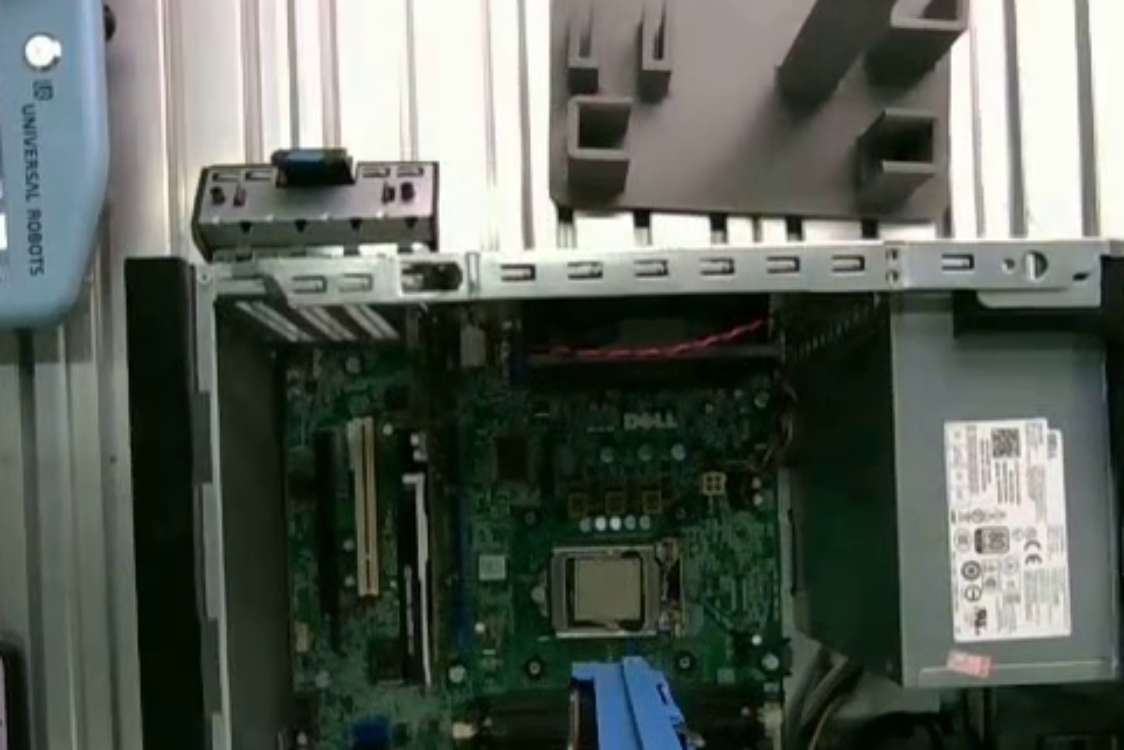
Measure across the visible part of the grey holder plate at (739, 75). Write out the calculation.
Physical size ≈ 20.6 cm
Opposite edges: (552, 78), (947, 78)
Apparent size = 947 − 552 = 395 px
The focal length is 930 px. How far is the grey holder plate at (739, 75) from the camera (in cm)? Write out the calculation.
Distance = focal length × physical size / apparent size = 930 × 20.6 / 395 = 48.5 cm
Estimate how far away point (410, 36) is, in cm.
47.3
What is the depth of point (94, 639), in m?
0.468
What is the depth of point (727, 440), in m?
0.462
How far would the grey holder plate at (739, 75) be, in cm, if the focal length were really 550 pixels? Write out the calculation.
Distance = focal length × physical size / apparent size = 550 × 20.6 / 395 = 28.7 cm
